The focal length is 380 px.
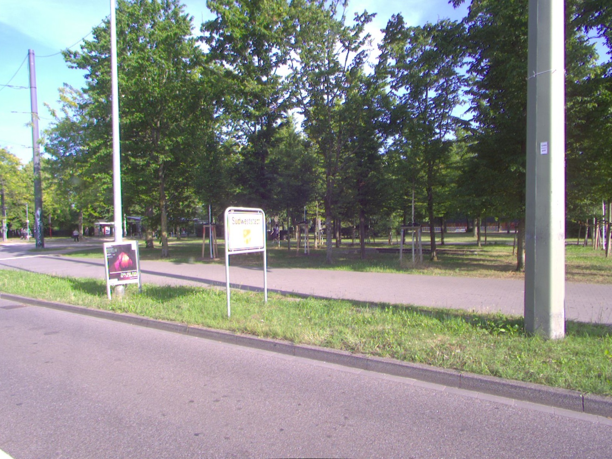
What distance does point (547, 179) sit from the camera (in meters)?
4.57

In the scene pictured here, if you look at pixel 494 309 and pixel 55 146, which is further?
pixel 55 146

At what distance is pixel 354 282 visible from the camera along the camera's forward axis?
8947 mm

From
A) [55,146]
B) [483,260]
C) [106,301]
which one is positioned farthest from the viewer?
[55,146]

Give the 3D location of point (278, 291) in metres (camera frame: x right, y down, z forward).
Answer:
(-0.60, 1.30, 8.14)

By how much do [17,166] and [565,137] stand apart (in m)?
52.5

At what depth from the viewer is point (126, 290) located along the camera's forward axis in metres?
8.50

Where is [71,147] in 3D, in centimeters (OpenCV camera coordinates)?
(-1322, -447, 2131)

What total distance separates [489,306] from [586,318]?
133 cm

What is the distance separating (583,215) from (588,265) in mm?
4607

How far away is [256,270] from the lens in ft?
38.4

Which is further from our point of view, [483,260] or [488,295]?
[483,260]

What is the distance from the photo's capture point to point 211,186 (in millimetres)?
16479

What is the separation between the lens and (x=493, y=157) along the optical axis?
10457mm

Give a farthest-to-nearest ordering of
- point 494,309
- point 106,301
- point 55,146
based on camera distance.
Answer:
point 55,146
point 106,301
point 494,309

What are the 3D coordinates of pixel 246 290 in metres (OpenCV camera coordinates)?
(-1.31, 1.30, 8.23)

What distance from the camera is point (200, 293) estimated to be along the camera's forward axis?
7.87m

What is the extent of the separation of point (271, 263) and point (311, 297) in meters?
6.59

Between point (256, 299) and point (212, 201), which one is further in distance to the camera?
point (212, 201)

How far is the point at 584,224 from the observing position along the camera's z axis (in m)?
9.14

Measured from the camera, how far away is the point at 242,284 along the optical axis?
8.44 m

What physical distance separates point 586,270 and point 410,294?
6.83m

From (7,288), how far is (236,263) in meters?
6.74
